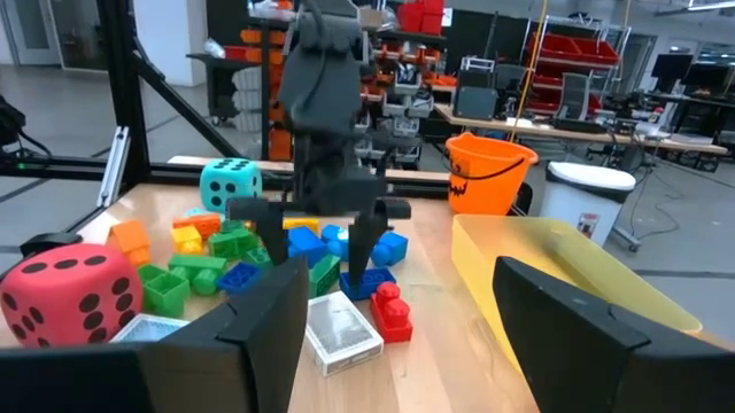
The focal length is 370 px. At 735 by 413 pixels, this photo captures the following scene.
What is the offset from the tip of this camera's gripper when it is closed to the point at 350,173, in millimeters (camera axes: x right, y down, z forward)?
(-28, -50, 233)

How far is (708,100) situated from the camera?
14.481 ft

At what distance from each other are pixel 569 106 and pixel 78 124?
4654 millimetres

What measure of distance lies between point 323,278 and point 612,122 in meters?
2.69

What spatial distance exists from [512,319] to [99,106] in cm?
497.4

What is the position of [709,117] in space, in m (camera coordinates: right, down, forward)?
(4.153, -1.110, 4.490)

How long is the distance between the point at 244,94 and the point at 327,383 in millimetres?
2730

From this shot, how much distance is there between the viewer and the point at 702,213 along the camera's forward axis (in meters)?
3.25

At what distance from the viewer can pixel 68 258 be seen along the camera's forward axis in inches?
12.93

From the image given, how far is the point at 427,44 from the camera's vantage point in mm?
2096

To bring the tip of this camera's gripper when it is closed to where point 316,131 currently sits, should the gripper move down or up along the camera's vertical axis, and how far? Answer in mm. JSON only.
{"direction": "up", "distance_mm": 79}

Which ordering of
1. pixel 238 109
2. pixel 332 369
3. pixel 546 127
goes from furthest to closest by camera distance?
pixel 238 109, pixel 546 127, pixel 332 369

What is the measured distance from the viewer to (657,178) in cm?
415.7

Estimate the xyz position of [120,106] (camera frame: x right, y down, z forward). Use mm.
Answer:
(-429, -176, 632)

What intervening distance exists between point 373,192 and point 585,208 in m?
2.00

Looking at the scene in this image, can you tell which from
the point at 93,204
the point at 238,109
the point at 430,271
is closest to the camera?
the point at 430,271

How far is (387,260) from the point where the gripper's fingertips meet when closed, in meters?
0.41

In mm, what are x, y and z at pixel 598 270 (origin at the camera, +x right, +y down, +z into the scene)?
(303, 82, 486)

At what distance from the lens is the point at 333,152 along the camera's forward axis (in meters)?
0.34

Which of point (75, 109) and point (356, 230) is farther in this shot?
point (75, 109)

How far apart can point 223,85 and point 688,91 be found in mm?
5450

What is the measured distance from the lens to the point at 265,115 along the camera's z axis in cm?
253.0

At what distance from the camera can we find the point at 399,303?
403 millimetres

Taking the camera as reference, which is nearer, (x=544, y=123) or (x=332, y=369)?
(x=332, y=369)

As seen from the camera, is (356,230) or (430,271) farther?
(430,271)

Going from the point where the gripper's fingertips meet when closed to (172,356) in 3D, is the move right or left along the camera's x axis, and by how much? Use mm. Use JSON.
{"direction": "left", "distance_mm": 34}

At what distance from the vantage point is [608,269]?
18.55 inches
